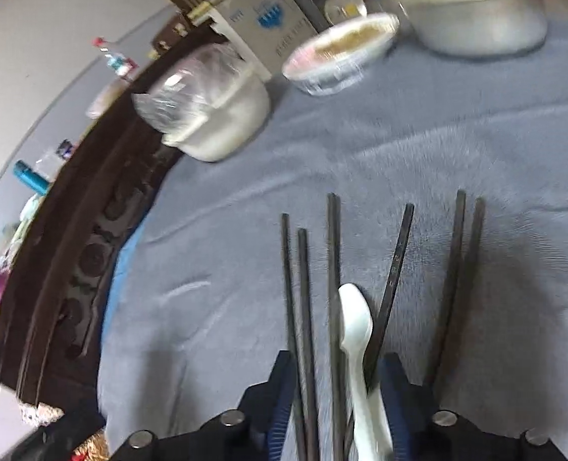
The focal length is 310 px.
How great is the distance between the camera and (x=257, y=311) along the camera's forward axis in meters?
0.251

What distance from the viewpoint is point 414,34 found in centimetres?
37.9

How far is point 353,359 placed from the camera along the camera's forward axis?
6.59 inches

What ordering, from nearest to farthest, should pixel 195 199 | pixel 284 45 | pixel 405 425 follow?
pixel 405 425 < pixel 195 199 < pixel 284 45

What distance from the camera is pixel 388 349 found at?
0.167 meters

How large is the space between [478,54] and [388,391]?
0.354 meters

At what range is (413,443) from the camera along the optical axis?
60 mm

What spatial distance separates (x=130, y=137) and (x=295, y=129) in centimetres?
38.0

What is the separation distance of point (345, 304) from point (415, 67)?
30.6cm

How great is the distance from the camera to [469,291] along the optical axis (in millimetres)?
155

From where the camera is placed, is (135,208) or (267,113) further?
(135,208)

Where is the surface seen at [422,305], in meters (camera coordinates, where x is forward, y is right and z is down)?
(0.169, 0.083, 0.044)

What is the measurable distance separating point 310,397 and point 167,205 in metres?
0.427

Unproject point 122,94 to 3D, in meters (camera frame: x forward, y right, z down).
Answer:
(0.542, -0.344, -0.293)

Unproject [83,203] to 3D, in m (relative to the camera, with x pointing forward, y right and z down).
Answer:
(0.477, -0.365, -0.063)

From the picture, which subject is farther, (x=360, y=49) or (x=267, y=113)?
(x=267, y=113)

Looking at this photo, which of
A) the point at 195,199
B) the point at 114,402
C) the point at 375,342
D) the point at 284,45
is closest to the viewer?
the point at 375,342

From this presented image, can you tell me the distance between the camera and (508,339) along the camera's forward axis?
12.6 cm

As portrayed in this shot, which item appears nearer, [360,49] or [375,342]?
[375,342]

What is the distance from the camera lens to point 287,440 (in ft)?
0.563

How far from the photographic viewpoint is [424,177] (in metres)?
0.221

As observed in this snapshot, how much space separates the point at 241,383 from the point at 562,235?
253mm

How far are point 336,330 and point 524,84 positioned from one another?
29.0 cm
